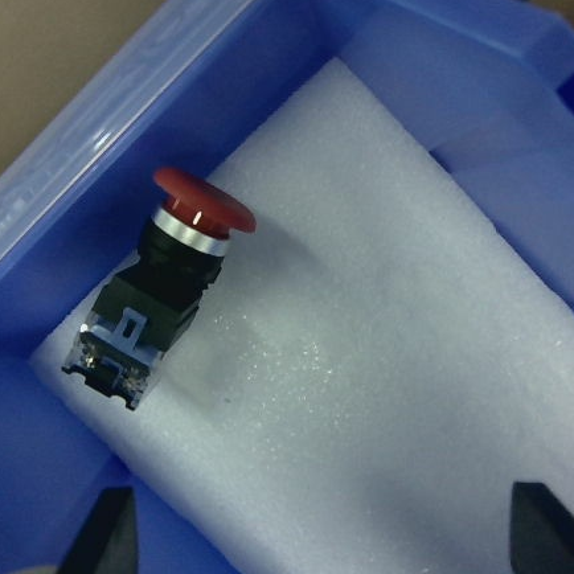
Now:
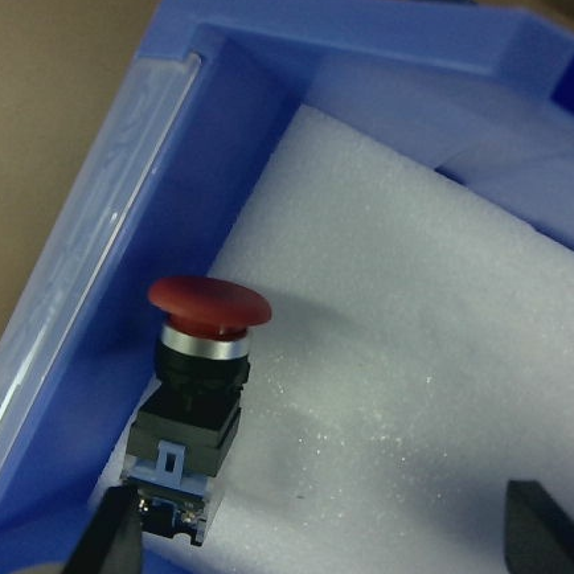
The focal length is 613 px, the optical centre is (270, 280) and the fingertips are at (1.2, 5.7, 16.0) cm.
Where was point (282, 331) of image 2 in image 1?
[255, 251]
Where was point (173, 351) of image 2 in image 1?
[162, 231]
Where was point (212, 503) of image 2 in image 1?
[152, 378]
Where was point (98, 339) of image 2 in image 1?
[95, 201]
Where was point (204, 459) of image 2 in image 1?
[160, 334]
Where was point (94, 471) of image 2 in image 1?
[45, 328]
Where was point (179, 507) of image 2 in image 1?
[124, 371]
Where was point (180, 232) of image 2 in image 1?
[195, 132]
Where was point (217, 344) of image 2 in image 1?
[202, 237]
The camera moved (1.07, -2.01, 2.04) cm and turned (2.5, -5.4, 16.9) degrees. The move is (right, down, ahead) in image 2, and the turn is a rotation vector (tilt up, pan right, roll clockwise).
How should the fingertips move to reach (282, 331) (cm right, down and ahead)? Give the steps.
In image 1: (255, 251)
Lens distortion: small
Without the rotation = (255, 251) rotated by (-2.5, 5.4, -16.9) degrees = (308, 275)
Parallax in y = 275 - 331 = -56 px
Pixels from centre = 275 - 280 = -5 px
Depth = (focal length · move down - pixels from centre · move ahead) / parallax = (613 · (-2.01) - (-5) · 2.04) / (-56) = (-1232.13 - (-10.2)) / (-56) = -1221.93 / (-56) = 21.8 cm
Right of the camera = (x - centre x) · depth / focal length = (282 - 270) · 21.8 / 613 = 0.4 cm
Down from the camera = (y - centre y) · depth / focal length = (331 - 280) · 21.8 / 613 = 1.8 cm
From the fingertips = (right, down, depth) - fingertips = (0.4, 1.8, 21.8) - (1.2, 5.7, 16.0) = (-0.8, -3.9, 5.8) cm
Is that point where the fingertips would close? no
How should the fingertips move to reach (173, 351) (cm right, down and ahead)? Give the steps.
In image 1: (162, 231)
Lens distortion: small
Without the rotation = (162, 231) rotated by (-2.5, 5.4, -16.9) degrees = (215, 283)
Parallax in y = 283 - 351 = -68 px
Pixels from centre = 283 - 280 = 3 px
Depth = (focal length · move down - pixels from centre · move ahead) / parallax = (613 · (-2.01) - 3 · 2.04) / (-68) = (-1232.13 - 6.12) / (-68) = -1238.25 / (-68) = 18.2 cm
Right of the camera = (x - centre x) · depth / focal length = (173 - 270) · 18.2 / 613 = -2.9 cm
Down from the camera = (y - centre y) · depth / focal length = (351 - 280) · 18.2 / 613 = 2.1 cm
From the fingertips = (right, down, depth) - fingertips = (-2.9, 2.1, 18.2) - (1.2, 5.7, 16.0) = (-4.1, -3.6, 2.2) cm
Is that point where the fingertips would close? no
